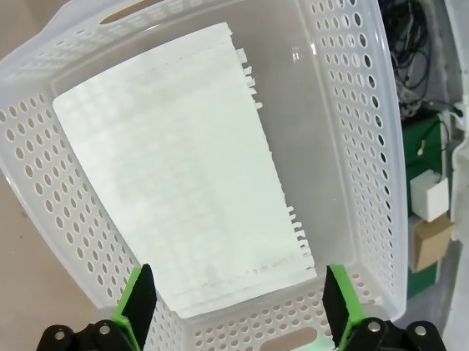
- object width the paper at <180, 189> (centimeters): 13
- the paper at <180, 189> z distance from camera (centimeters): 22
